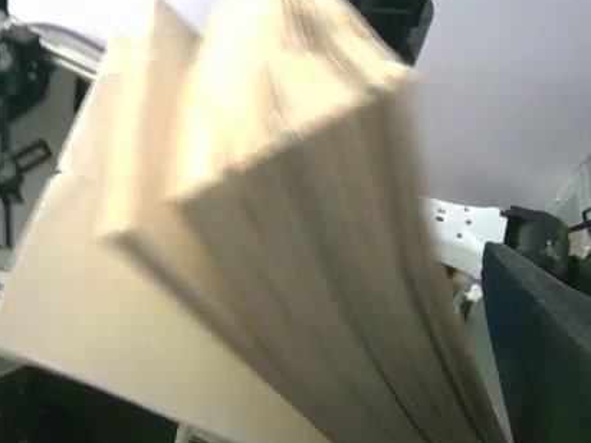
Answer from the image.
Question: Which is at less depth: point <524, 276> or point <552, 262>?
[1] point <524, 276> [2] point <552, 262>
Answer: [1]

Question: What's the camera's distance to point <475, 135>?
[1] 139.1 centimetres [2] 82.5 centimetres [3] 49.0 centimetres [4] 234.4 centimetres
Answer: [2]

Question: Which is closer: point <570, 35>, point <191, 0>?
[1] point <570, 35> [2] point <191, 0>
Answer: [1]

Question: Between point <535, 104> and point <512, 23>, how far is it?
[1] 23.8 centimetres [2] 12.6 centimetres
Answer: [2]

